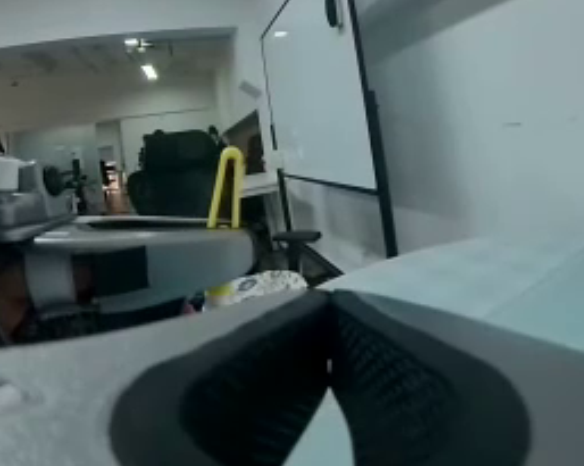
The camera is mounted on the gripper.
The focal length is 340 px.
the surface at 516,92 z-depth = 0.76 metres
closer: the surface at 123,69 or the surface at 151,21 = the surface at 151,21
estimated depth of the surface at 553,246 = 0.60 metres
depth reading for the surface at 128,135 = 4.48 metres
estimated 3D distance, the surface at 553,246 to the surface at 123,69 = 5.27 metres
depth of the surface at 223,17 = 2.68 metres
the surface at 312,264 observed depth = 2.69 metres
